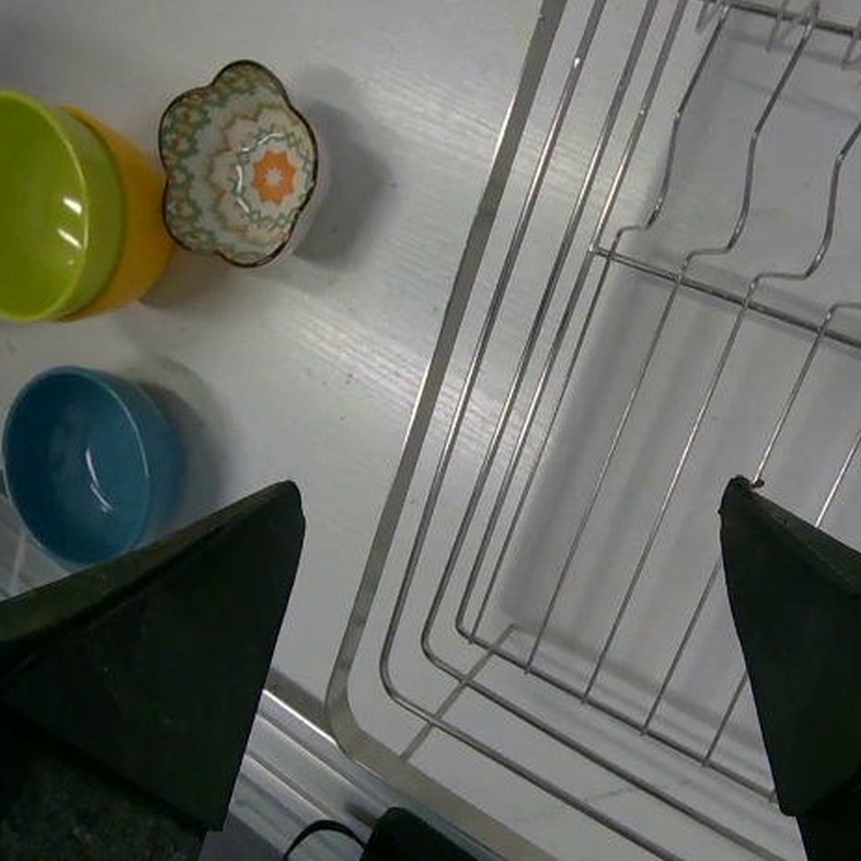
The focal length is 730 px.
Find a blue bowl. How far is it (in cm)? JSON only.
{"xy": [92, 450], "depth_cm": 45.2}
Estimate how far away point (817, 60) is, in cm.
29.8
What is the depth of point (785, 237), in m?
0.309
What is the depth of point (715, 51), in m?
0.312
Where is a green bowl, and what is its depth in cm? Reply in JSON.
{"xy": [28, 186], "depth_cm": 39.3}
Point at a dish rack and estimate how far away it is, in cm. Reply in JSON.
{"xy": [830, 292], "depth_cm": 30.4}
